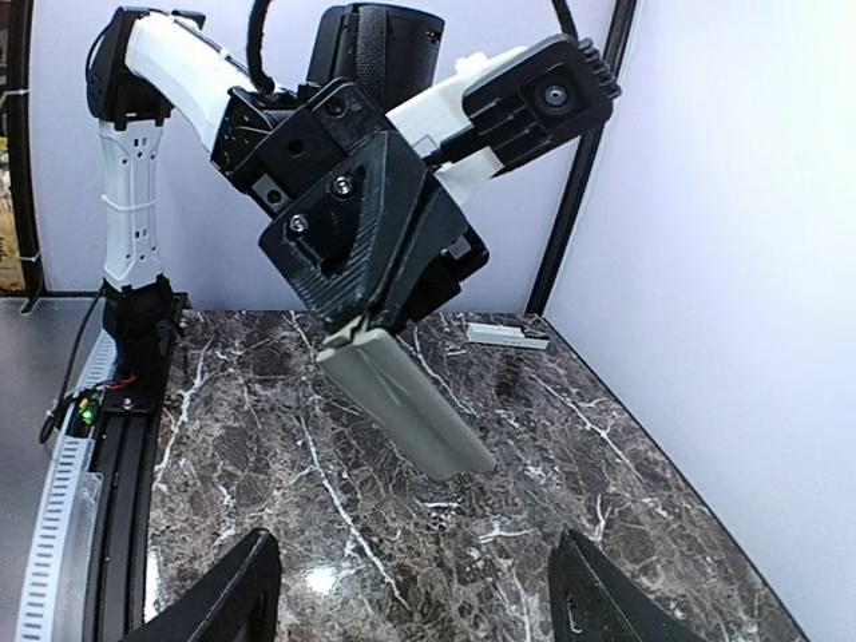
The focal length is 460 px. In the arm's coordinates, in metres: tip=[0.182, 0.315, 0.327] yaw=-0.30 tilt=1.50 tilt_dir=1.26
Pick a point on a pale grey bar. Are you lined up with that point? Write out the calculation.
Pale grey bar: pixel (415, 408)
Where the gripper would land, going straight down: below the image
Offset right in the image ≈ -0.004 m
Offset up in the image ≈ 0.033 m
Image right, in the arm's axes = (cos(yaw), sin(yaw)) = (cos(-0.30), sin(-0.30)) = (0.955, -0.296)
Image up, in the arm's axes = (-sin(yaw), cos(yaw)) = (0.296, 0.955)
Move = offset right × image right + offset up × image up = -0.004 × (0.955, -0.296) + 0.033 × (0.296, 0.955) = (0.006, 0.033) m
New position = tip + move = (0.182, 0.315) + (0.006, 0.033) = (0.188, 0.348) m
Length of the move = √(0.006² + 0.033²) = 0.034 m
Lined up (within 0.02 m)? 0.034 ≥ 0.02, so no
